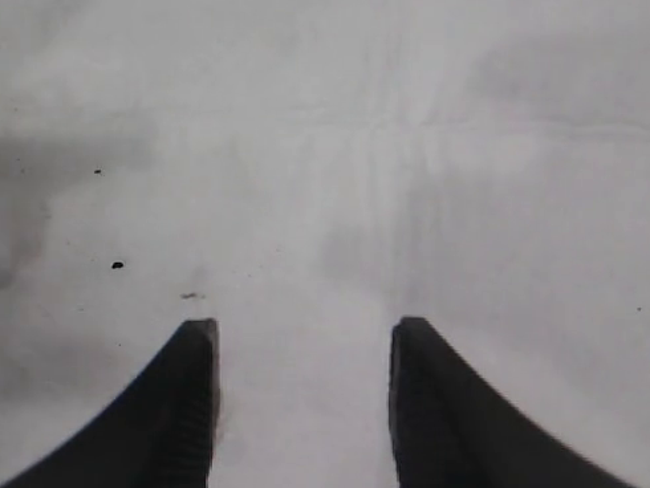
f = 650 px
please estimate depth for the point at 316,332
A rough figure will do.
276 millimeters
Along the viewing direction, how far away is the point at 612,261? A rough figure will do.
281 millimeters
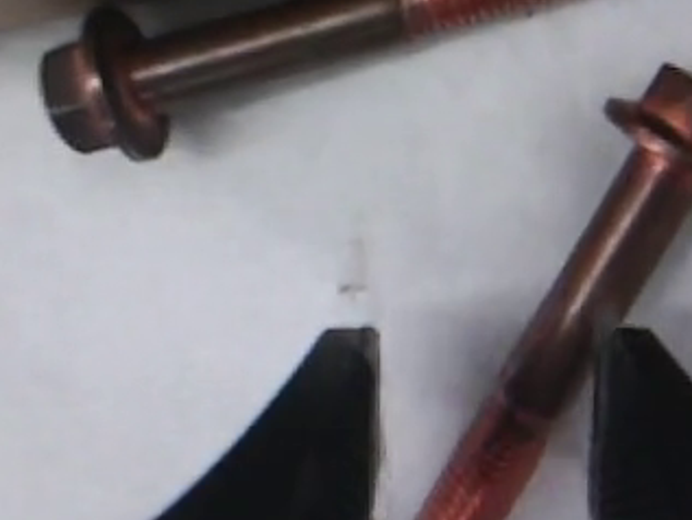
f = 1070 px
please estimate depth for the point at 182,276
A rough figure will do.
153 millimeters
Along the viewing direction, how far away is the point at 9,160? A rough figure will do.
158 millimeters
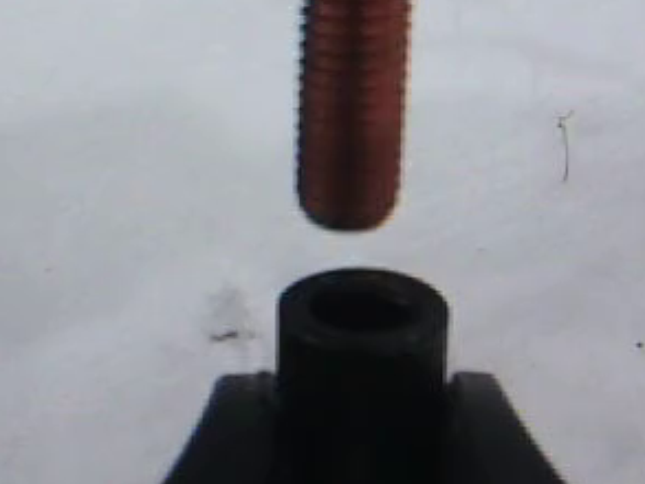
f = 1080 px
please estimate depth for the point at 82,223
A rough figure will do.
340 millimeters
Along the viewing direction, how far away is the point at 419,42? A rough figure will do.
348 millimeters
